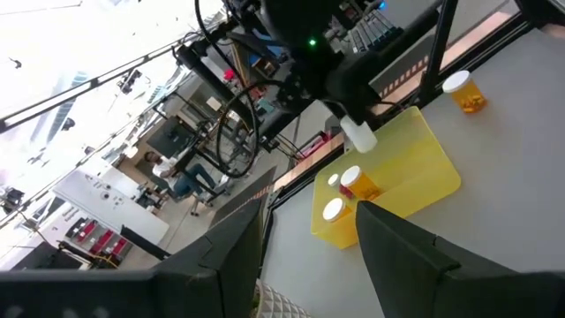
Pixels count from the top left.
Operator: Depth reading at the spot at pixel 121,122? Use metres. Reply in plain English.
Robot: 4.90 m from the camera.
Operator: How far does the spot at pixel 248,264 lie from the point of view of this shot? Use metres. Reply in plain English.
Robot: 0.08 m.
Operator: quick check: the spot at pixel 3,158 or the spot at pixel 546,79 closer to cam? Reply in plain English.
Robot: the spot at pixel 546,79
